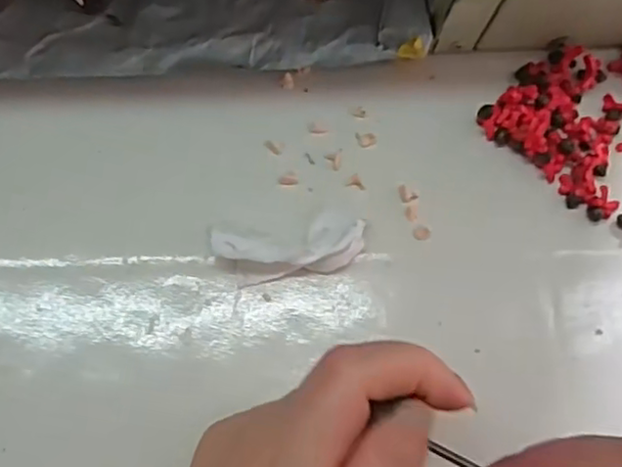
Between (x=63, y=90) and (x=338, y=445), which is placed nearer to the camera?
(x=338, y=445)

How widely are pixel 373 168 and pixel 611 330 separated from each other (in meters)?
0.119

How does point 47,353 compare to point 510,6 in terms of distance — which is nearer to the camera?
point 47,353

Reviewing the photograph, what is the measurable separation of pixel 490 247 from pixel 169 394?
0.152 metres

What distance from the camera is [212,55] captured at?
29.4 cm

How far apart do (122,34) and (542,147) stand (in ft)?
0.639

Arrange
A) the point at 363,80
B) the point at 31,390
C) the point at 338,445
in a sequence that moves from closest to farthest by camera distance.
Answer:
the point at 338,445
the point at 31,390
the point at 363,80

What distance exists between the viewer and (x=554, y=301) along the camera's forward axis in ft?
0.942

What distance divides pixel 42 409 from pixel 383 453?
0.488 ft

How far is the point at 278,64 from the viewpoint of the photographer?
29.7cm

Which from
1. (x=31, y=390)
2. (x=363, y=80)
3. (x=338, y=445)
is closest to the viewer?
(x=338, y=445)

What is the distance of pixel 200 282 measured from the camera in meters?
0.271

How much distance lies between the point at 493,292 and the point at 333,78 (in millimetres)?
122

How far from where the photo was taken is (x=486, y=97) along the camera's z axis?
0.310 metres

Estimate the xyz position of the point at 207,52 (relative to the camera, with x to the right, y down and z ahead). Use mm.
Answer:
(-49, -85, 293)

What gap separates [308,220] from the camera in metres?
0.280

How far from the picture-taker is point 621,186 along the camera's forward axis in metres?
0.307

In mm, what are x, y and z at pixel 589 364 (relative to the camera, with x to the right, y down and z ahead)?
(112, 54, 282)

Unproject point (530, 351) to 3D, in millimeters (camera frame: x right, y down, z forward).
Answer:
(89, 49, 280)

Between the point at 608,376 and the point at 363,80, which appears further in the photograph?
the point at 363,80

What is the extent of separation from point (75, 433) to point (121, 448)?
2.0 cm

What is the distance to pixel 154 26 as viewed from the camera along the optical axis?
290 millimetres

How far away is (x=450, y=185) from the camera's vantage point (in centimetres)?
29.6
